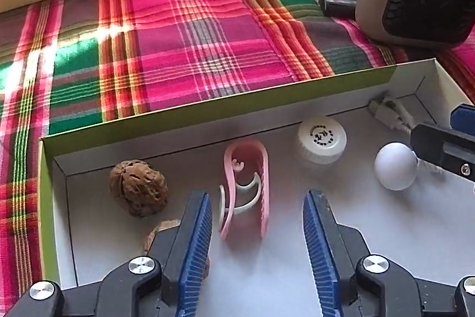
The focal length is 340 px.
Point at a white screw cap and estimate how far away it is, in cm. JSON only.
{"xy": [321, 141], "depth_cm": 17.2}
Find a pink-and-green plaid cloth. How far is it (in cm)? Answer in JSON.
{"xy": [157, 26], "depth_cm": 25.2}
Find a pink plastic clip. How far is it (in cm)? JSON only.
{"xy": [245, 188], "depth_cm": 15.7}
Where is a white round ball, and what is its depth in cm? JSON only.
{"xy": [395, 166], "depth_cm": 16.8}
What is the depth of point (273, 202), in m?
0.168
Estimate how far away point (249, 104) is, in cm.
17.2
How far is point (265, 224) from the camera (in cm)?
14.6
